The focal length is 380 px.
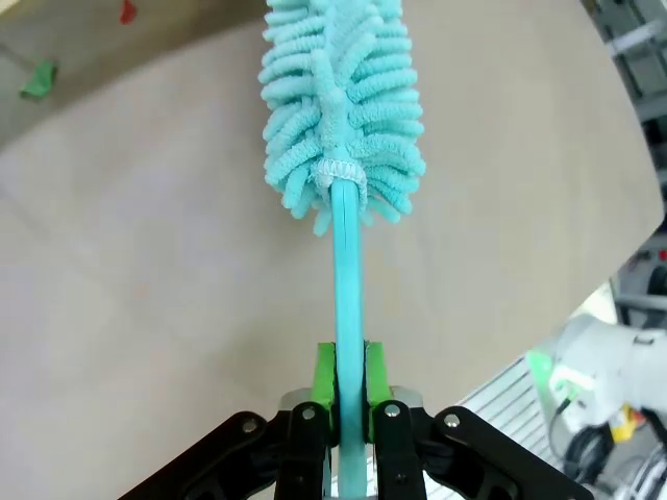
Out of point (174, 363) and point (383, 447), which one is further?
point (174, 363)

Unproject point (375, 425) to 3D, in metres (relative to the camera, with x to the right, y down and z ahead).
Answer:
(0.010, 0.047, 0.098)

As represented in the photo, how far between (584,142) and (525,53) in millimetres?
135

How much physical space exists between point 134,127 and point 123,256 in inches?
4.27

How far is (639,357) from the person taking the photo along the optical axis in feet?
1.31

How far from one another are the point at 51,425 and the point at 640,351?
0.71m

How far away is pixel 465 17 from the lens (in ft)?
1.16

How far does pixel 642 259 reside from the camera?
1.70m

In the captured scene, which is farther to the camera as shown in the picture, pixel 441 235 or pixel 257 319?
pixel 441 235

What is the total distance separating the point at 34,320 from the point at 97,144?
16.2 cm

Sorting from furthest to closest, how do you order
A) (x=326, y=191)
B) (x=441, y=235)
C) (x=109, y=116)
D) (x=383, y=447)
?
(x=441, y=235)
(x=109, y=116)
(x=326, y=191)
(x=383, y=447)

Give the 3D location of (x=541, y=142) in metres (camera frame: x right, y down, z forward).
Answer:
(0.232, -0.131, 0.376)

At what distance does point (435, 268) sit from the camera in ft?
1.12

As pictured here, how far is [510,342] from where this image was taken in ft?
1.19

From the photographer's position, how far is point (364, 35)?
12.5cm

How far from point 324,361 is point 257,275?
0.18 meters

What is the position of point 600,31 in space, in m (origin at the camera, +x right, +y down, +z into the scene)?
(1.654, -1.420, 1.652)

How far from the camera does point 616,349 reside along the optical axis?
44.3 cm

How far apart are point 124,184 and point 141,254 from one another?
0.196ft

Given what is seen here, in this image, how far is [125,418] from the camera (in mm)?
270

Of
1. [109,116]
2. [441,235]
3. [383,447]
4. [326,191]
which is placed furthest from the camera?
[441,235]

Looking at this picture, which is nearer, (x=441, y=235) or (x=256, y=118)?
(x=256, y=118)

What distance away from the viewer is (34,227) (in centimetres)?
25.0
